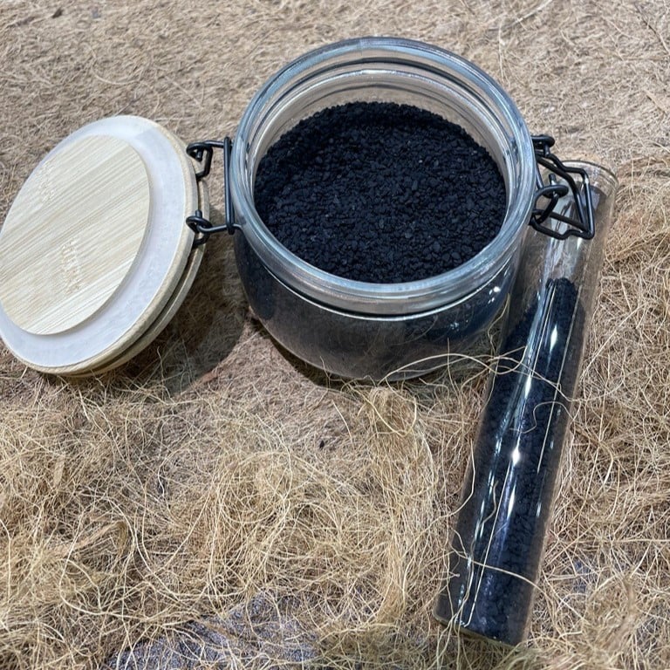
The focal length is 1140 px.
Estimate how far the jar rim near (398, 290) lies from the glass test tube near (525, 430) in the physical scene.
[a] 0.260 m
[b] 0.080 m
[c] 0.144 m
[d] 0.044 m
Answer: b
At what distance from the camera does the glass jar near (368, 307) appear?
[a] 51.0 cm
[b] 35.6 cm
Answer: b
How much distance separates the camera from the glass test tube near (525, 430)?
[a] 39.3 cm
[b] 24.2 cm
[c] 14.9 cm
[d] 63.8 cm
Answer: a
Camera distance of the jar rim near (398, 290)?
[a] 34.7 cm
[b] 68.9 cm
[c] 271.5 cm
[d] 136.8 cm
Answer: a
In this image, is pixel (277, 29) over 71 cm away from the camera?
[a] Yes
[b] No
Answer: b
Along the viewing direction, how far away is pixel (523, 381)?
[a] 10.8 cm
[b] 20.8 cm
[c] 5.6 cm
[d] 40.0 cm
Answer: d
